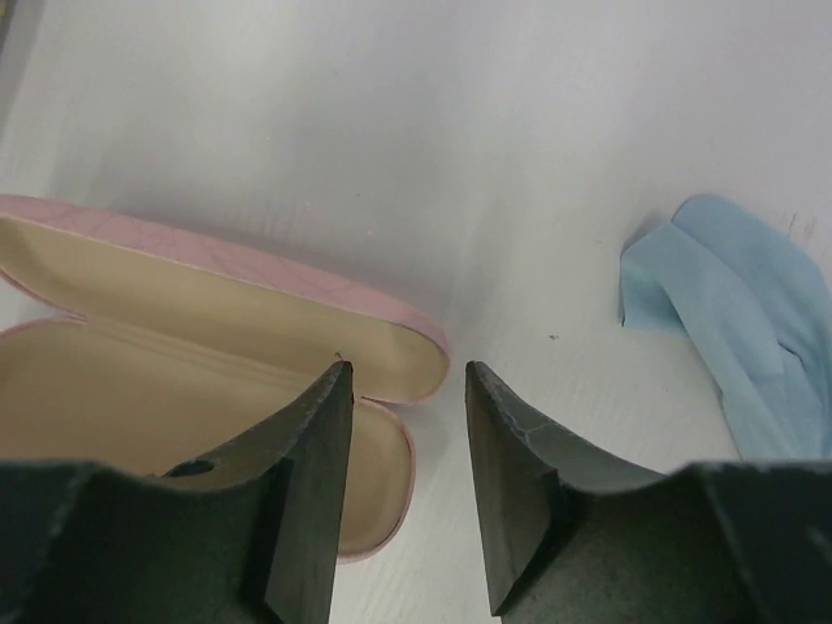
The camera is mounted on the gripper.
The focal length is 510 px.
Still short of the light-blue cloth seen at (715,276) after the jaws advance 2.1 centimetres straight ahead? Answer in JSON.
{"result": true}

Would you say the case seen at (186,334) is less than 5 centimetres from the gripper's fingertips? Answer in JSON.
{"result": false}

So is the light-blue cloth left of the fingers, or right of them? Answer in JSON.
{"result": "right"}

